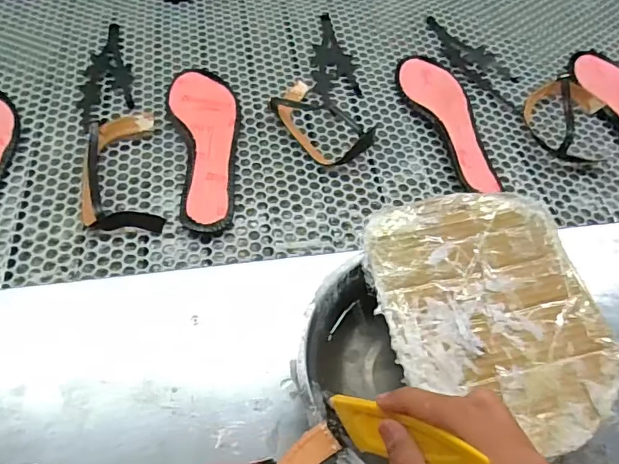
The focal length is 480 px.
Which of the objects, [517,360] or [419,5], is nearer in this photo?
[517,360]

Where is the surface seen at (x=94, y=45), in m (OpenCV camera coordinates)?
(-0.302, -0.261, 0.670)

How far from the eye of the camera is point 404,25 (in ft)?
2.396

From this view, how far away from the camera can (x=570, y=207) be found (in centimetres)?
55.8

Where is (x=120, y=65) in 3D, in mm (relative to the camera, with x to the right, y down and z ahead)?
(-257, -227, 650)

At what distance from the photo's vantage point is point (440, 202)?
43.4 centimetres

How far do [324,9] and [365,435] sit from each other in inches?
25.59

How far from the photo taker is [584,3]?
2.578ft

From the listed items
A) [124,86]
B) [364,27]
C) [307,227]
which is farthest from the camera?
[364,27]

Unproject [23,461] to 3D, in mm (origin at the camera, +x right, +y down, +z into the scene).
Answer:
(-216, 173, 360)

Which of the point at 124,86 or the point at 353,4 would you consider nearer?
the point at 124,86

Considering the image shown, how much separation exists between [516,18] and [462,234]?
20.48 inches

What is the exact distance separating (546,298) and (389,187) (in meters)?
0.227

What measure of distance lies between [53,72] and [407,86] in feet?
1.556

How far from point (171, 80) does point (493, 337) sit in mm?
509

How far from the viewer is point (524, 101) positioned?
65.0cm

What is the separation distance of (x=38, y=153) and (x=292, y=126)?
30.2cm

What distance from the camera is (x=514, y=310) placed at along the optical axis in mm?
383

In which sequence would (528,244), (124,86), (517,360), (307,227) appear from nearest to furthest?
(517,360)
(528,244)
(307,227)
(124,86)

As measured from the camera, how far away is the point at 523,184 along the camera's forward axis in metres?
0.574

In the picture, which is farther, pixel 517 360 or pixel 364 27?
pixel 364 27

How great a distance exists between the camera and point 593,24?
2.495ft

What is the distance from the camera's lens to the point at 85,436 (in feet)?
1.220
